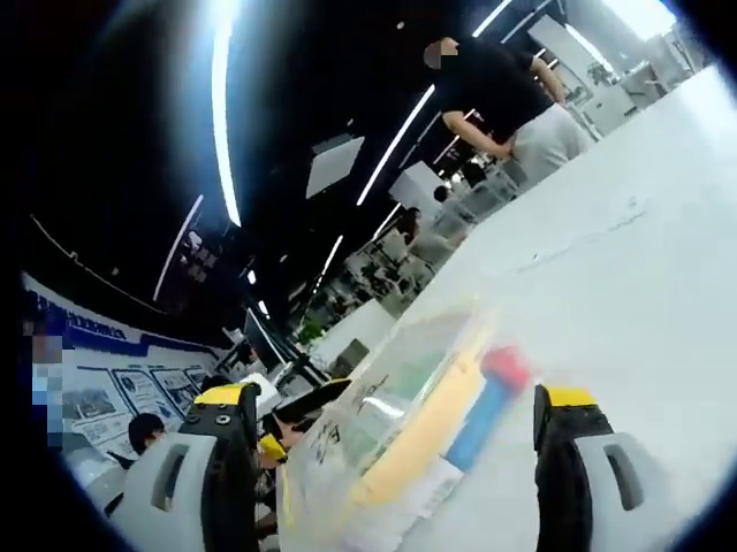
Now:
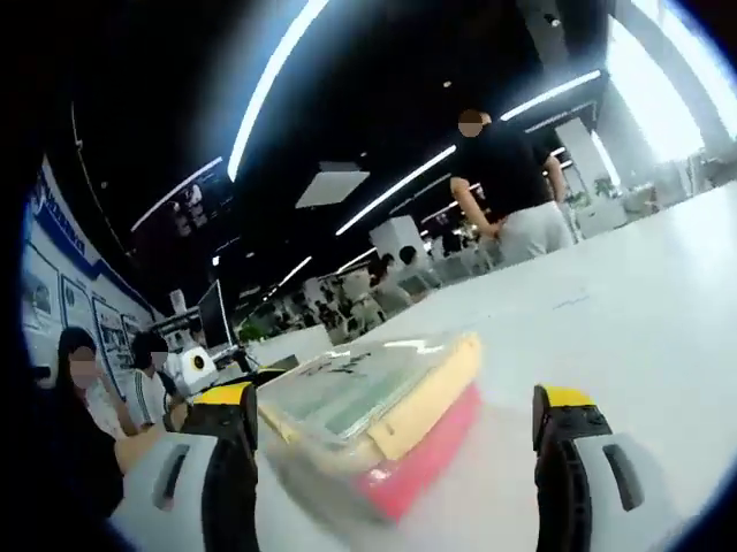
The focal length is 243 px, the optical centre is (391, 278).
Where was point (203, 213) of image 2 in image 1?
[210, 253]
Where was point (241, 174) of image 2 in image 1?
[241, 191]
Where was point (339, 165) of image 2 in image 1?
[331, 141]
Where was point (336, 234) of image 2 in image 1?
[357, 204]
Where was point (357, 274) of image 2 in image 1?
[393, 233]
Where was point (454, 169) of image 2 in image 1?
[444, 103]
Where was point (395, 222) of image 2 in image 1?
[409, 172]
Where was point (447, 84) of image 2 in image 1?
[400, 25]
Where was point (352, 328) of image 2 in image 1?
[406, 288]
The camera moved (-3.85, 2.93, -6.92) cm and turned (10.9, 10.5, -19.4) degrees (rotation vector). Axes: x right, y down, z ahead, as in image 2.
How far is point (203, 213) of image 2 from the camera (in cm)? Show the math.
In image 1: (210, 253)
Lens distortion: too large to triangulate
Estimated depth ≈ 71.9 cm
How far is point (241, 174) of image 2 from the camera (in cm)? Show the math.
In image 1: (241, 191)
Lens distortion: too large to triangulate
Estimated depth ≈ 254.3 cm
